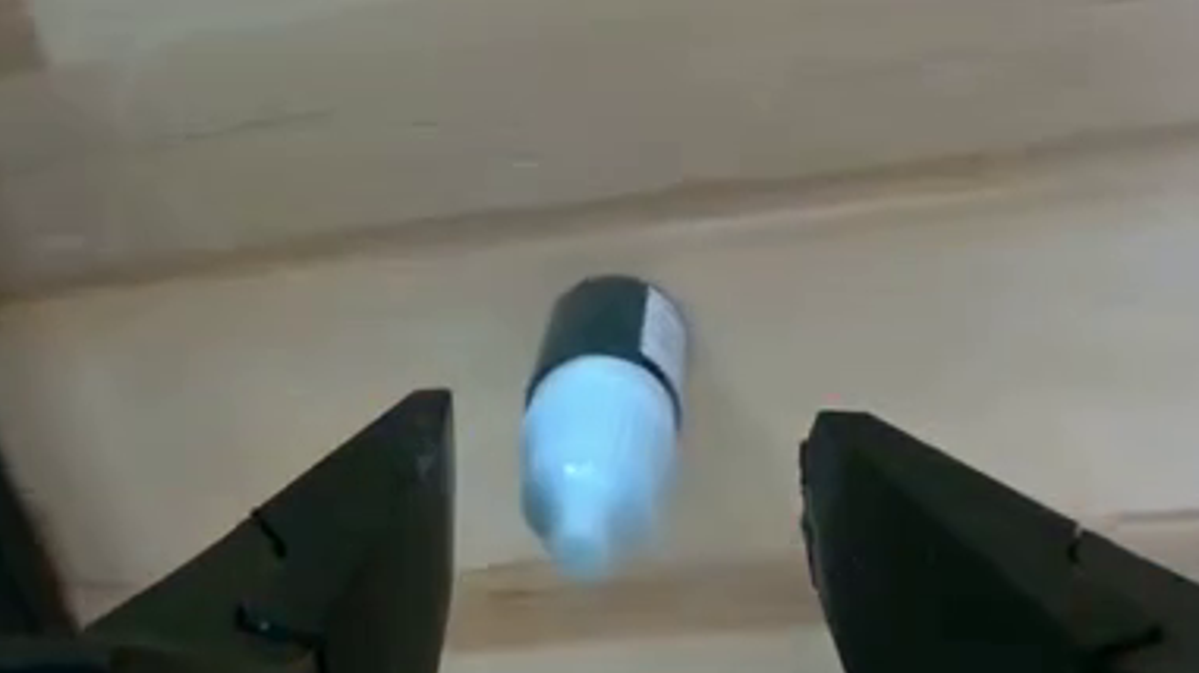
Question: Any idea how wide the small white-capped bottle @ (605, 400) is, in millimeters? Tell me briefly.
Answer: The small white-capped bottle @ (605, 400) is roughly 18 millimeters across.

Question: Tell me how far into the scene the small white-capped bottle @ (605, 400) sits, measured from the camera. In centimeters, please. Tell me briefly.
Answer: The small white-capped bottle @ (605, 400) appears at a camera distance of 11.3 centimeters.

